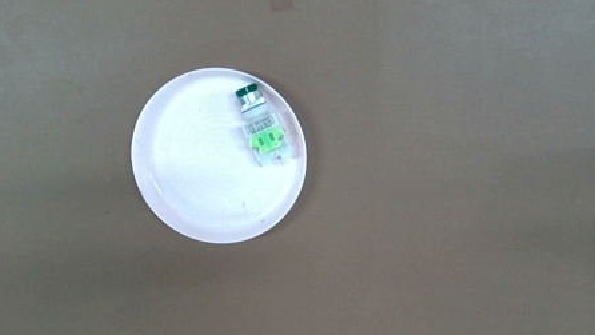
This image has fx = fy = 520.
Ignore everything else; how wide is the white plate?
(a) 0.699 m
(b) 0.186 m
(c) 0.096 m
(d) 0.360 m
Answer: b
